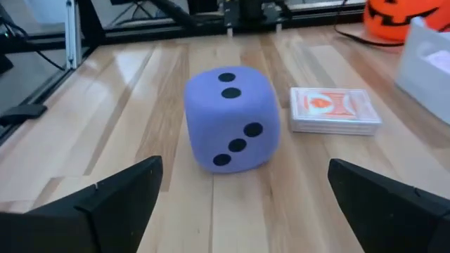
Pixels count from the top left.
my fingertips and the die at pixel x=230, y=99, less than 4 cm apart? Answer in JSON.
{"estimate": false}
